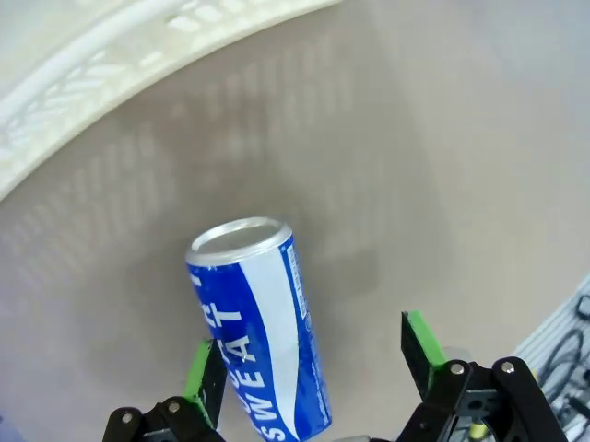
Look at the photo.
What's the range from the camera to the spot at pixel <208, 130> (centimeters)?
15.2 cm or so.
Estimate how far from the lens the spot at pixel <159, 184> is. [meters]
Close to 0.152 m.
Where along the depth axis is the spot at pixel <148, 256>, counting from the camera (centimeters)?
Roughly 16.0 cm.
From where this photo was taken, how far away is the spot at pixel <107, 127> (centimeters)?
Looks like 13.7 cm.
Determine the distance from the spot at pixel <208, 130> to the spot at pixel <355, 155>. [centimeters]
Straight line: 7.9 cm.
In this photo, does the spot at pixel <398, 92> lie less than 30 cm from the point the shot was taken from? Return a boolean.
True
